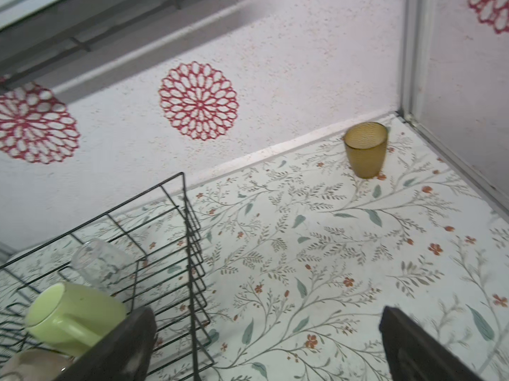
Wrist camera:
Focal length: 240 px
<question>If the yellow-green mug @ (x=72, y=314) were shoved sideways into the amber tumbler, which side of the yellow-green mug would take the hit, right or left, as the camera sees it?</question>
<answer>right</answer>
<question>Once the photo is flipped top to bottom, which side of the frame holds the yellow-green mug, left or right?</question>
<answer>left</answer>
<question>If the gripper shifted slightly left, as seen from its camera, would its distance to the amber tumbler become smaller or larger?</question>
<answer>larger</answer>
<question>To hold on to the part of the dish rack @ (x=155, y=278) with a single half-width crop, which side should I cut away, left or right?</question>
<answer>right</answer>
